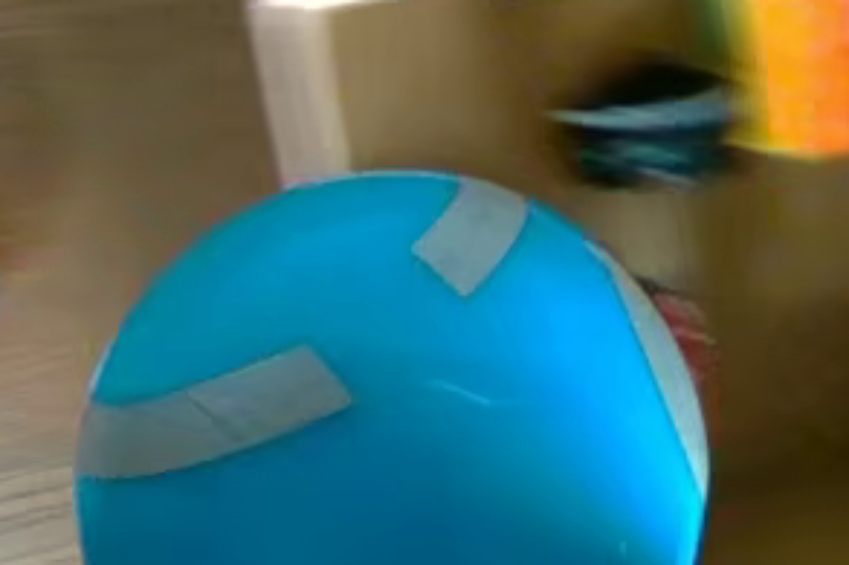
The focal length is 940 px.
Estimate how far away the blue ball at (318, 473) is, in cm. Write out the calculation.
True size: about 4.9 cm
Edge pixels: (79, 473), (705, 473)
Size in the image = 705 - 79 = 626 px
Depth = focal length * true size / size in the image = 940 * 4.9 / 626 = 7.4 cm
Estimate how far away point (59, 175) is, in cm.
29.1
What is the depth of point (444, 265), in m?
0.073
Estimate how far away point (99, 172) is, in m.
0.293
